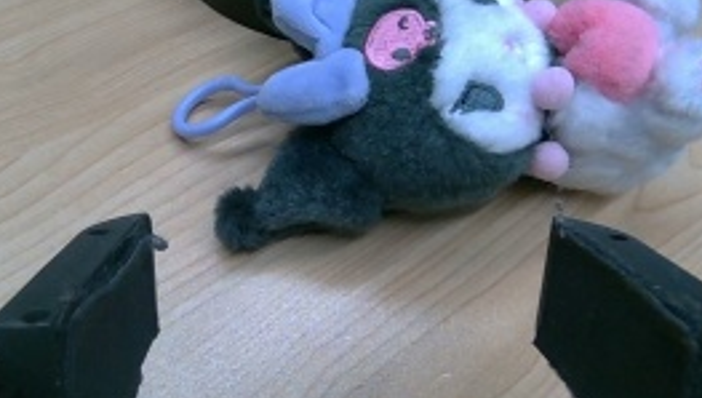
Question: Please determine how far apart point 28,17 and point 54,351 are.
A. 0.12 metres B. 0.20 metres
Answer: B

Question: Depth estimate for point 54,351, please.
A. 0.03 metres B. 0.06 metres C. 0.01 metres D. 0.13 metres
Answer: B

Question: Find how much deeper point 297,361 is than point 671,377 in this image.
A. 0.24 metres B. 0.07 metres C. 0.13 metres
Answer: B

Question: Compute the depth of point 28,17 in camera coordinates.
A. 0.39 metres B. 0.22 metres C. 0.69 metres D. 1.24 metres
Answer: B

